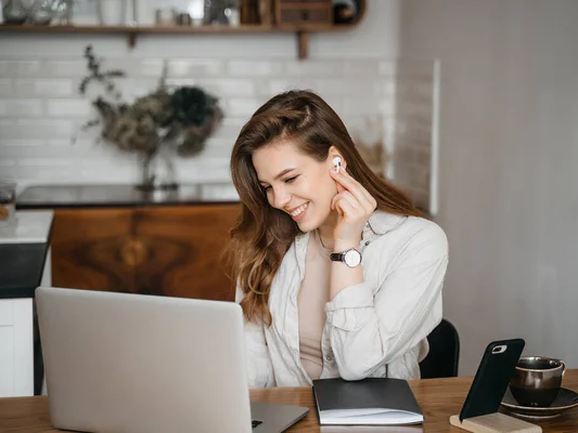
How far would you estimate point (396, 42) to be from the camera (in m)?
4.82

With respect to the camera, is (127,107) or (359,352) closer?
(359,352)

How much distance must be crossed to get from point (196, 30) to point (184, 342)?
3.18 metres

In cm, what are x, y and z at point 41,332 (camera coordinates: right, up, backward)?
(-46, -22, -165)

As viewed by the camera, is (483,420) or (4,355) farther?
(4,355)

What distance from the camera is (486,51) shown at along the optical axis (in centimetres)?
354

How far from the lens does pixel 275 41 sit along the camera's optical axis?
4.75 meters

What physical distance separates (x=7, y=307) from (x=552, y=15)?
195 cm

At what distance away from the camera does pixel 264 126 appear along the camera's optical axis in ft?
6.98

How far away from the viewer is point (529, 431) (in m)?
1.59

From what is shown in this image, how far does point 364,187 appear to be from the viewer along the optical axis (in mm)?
2211

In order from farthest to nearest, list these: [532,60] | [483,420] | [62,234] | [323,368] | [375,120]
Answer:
1. [375,120]
2. [62,234]
3. [532,60]
4. [323,368]
5. [483,420]

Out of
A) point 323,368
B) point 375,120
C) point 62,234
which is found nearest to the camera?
point 323,368

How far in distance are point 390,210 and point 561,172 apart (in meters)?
0.91

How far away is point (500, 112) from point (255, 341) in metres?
1.57

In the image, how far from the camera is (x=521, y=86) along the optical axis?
3.19 meters

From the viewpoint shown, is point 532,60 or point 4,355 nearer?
point 4,355

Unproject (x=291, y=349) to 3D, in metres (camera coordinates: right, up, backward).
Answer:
(0.01, -0.33, -2.20)

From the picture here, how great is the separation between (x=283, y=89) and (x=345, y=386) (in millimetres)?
3094

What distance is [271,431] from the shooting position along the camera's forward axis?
161 cm

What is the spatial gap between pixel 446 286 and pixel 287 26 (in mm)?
1521

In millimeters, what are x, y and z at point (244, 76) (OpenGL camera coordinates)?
(-233, 737, -4703)

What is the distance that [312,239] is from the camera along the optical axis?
2.38 metres
